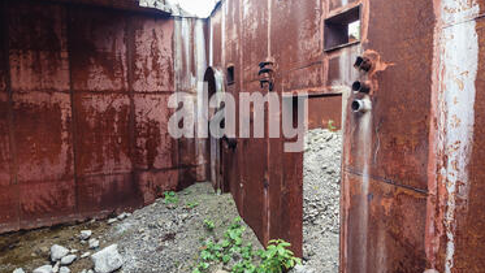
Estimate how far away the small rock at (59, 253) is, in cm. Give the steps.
Opposite edges: (49, 252), (69, 252)
True size ~ 30.9 cm
Size in the image = 69 - 49 = 20 px
Focal length ~ 240 px
Distance = focal length * true size / size in the image = 240 * 30.9 / 20 = 370.8 cm
